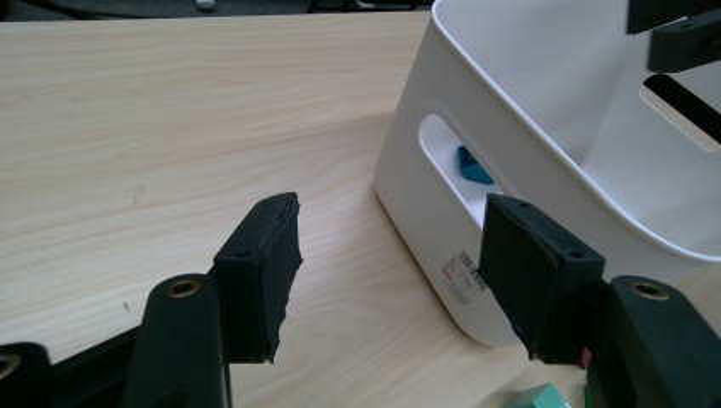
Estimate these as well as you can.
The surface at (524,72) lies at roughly 31 centimetres from the camera.
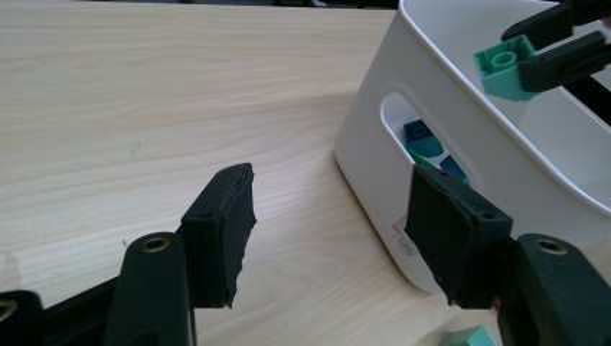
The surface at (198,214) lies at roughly 8 centimetres from the camera.
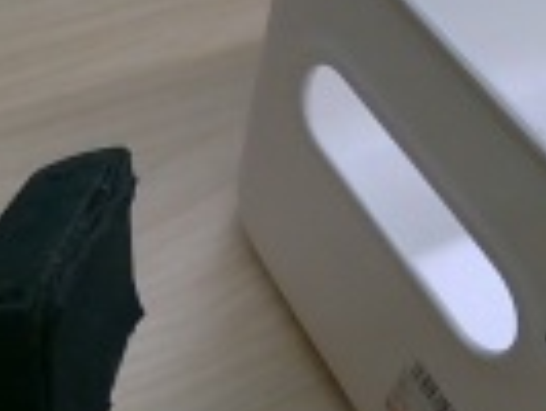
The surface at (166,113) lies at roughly 35 centimetres from the camera.
